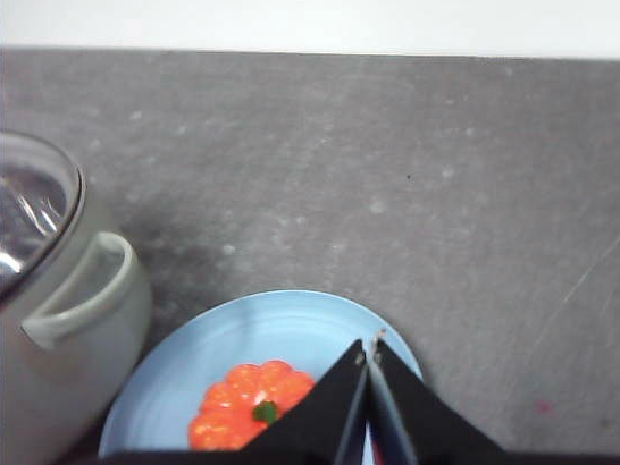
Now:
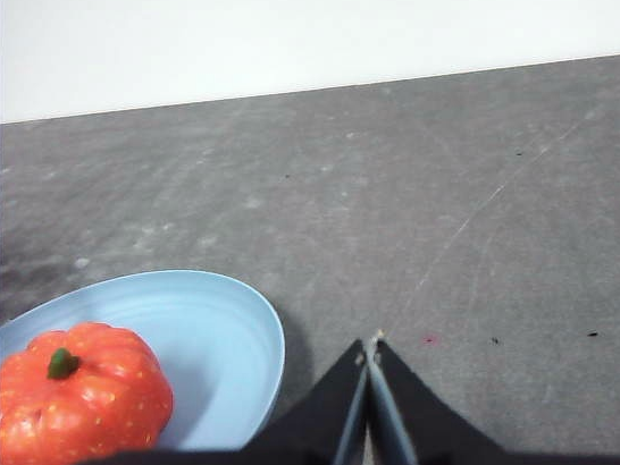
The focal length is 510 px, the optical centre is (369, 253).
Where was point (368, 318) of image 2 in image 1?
[489, 370]
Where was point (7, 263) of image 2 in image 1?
[160, 236]
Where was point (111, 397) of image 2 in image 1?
hidden
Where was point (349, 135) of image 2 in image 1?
[469, 131]
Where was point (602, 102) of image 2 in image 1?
out of view
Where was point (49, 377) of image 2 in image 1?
[253, 419]
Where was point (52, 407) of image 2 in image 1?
hidden
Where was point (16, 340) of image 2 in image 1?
[192, 338]
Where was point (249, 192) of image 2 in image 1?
[372, 191]
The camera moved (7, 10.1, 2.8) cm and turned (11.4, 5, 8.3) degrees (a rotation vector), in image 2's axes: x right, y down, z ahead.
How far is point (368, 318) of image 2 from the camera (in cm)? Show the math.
Same point in image 1: (489, 370)
Lens distortion: small
Without the rotation = (489, 370) rotated by (-11.4, -5, -8.3) degrees = (473, 463)
Parallax in y = 463 - 318 = 145 px
Pixels from centre = 463 - 253 = 210 px
Depth = (focal length * move down - pixels from centre * move ahead) / parallax = (510 * 10.1 - 210 * 2.8) / 145 = (5151 - 588) / 145 = 4563 / 145 = 31.5 cm
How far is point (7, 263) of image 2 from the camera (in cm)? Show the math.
Same point in image 1: (160, 236)
Lens distortion: small
Without the rotation = (160, 236) rotated by (-11.4, -5, -8.3) degrees = (108, 375)
Parallax in y = 375 - 263 = 112 px
Pixels from centre = 375 - 253 = 122 px
Depth = (focal length * move down - pixels from centre * move ahead) / parallax = (510 * 10.1 - 122 * 2.8) / 112 = (5151 - 341.6) / 112 = 4809.4 / 112 = 42.9 cm
